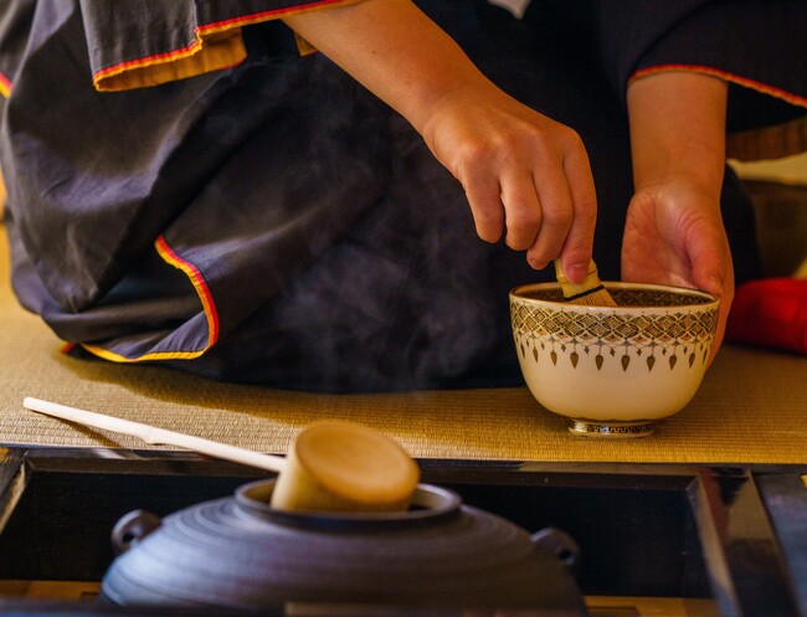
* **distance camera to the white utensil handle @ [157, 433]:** 91.1 centimeters
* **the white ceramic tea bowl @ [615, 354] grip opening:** 11.1 centimeters
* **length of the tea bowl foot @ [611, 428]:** 5.1 centimeters
